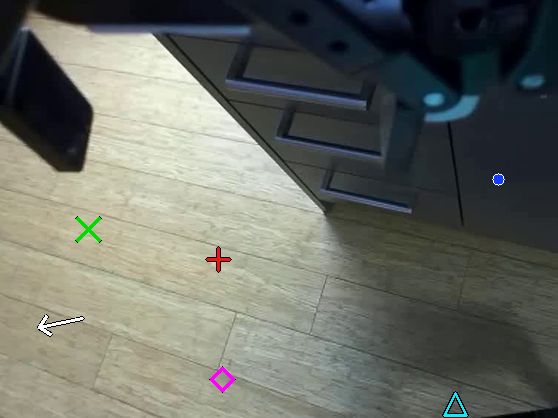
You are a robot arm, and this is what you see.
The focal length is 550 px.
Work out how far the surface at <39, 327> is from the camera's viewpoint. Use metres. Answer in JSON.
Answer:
{"value_m": 1.52}
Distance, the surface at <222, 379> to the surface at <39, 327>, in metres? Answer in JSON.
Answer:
{"value_m": 0.55}
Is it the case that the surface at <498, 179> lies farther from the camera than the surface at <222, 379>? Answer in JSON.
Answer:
{"value": false}
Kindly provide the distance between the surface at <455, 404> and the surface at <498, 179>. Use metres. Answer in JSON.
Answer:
{"value_m": 0.58}
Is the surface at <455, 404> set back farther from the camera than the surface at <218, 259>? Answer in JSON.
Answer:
{"value": false}
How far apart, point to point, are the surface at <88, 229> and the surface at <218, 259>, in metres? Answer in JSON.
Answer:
{"value_m": 0.41}
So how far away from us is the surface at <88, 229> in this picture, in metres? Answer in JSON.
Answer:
{"value_m": 1.56}
